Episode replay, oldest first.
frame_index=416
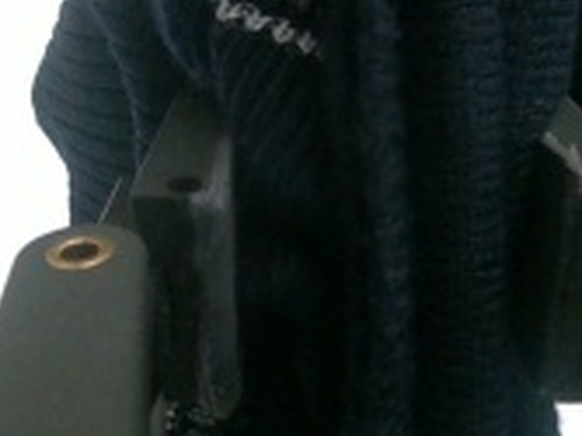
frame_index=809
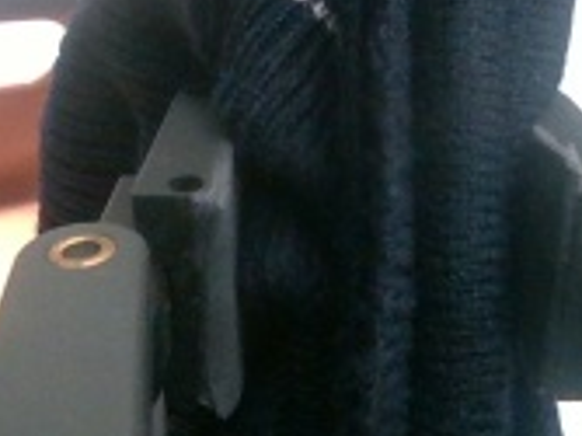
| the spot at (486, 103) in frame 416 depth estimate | 87 mm |
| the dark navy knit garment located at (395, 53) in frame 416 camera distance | 86 mm |
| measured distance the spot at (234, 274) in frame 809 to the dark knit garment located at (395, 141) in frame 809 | 25 mm |
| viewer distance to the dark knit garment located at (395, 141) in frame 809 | 89 mm |
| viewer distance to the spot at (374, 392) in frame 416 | 90 mm |
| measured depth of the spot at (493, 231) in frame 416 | 90 mm |
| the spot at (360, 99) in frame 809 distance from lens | 90 mm |
